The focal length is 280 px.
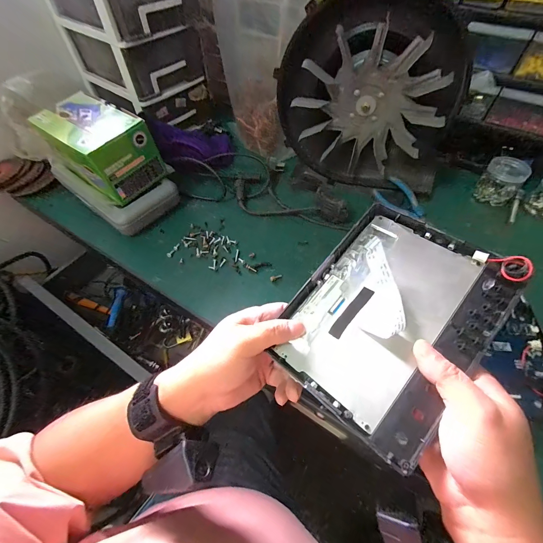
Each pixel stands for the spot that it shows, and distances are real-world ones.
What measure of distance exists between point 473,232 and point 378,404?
438 mm

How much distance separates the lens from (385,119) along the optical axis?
449 mm

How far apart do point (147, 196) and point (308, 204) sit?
0.915 ft

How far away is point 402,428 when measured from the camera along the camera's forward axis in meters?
0.204

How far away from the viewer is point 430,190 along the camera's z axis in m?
0.528

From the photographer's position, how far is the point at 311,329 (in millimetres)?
255

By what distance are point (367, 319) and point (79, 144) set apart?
1.448 ft

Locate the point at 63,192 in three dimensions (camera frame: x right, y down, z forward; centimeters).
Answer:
(-40.5, -15.4, 55.2)

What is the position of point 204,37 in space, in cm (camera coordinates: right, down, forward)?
(-13.4, -46.9, 56.9)

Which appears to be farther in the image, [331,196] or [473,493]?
[331,196]

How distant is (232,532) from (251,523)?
0.040 m

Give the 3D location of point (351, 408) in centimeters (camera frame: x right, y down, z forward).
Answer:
(6.1, 10.5, 21.9)

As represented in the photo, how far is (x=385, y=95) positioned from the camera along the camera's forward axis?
0.423 m

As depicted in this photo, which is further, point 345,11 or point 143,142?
point 143,142

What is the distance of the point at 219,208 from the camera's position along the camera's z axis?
1.714ft

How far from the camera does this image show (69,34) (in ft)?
1.834

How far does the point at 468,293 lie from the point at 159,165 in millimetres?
478

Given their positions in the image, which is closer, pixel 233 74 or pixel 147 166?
pixel 147 166

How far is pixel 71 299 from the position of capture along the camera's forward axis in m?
0.625

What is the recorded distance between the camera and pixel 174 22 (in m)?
0.509

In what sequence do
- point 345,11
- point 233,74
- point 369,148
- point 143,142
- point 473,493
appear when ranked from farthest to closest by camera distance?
point 233,74, point 369,148, point 143,142, point 345,11, point 473,493

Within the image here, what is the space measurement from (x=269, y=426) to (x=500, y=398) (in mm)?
461

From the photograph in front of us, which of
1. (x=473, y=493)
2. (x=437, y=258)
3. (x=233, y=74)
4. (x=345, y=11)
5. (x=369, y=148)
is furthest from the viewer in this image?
(x=233, y=74)
